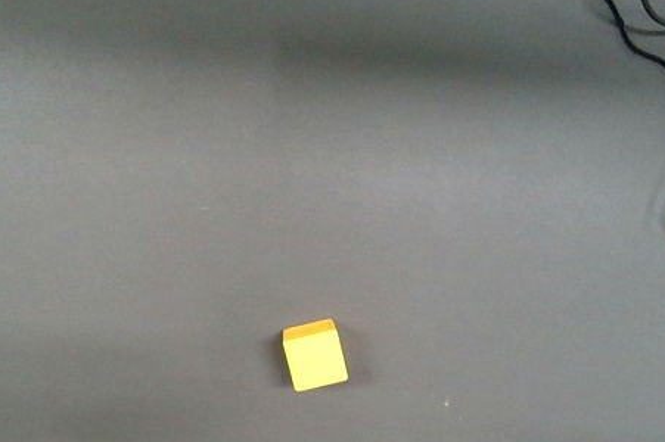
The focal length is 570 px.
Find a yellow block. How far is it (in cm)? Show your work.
Position in the image: (310, 345)
Opposite edges: (306, 325), (321, 385)
Span in the image = √((321 - 306)² + (385 - 325)²) = 62 px
Real span ≈ 5.8 cm
Distance from the camera = focal length × real span / span in the image = 570 × 5.8 / 62 = 53.3 cm
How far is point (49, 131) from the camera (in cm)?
53.7
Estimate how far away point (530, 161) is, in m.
0.53
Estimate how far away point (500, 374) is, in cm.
56.8
